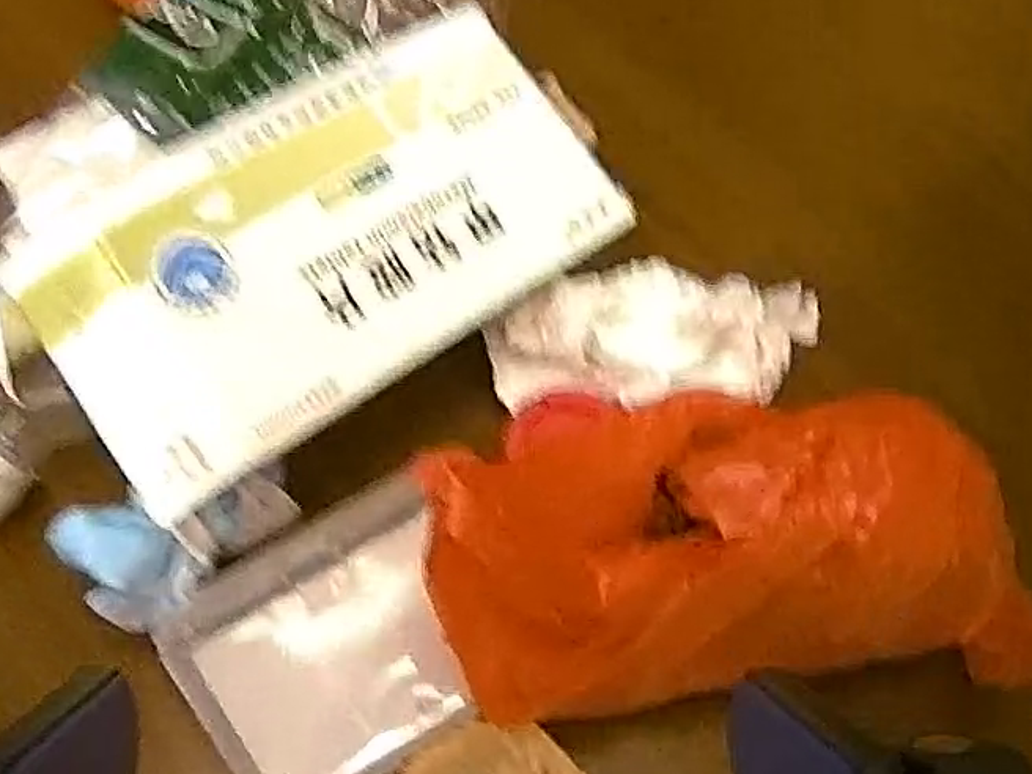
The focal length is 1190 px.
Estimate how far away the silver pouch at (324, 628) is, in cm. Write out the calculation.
Real size ≈ 5.8 cm
Endpoints: (271, 544), (405, 755)
Size in the image = √((405 - 271)² + (755 - 544)²) = 250 px
Depth = focal length × real size / size in the image = 1190 × 5.8 / 250 = 27.6 cm
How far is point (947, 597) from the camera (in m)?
0.263
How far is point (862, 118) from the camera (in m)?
0.376
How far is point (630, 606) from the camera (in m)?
0.253
